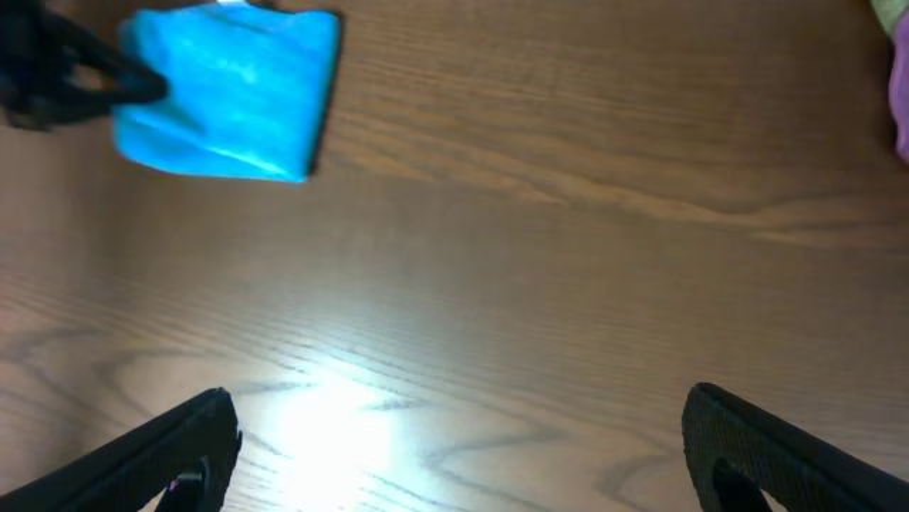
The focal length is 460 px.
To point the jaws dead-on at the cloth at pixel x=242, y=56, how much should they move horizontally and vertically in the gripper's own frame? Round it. Left 17 centimeters; up 6 centimeters.
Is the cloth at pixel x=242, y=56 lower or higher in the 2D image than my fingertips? Higher.
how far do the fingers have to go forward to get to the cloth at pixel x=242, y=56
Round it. 34 centimeters.
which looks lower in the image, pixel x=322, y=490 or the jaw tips Pixel x=322, y=490.
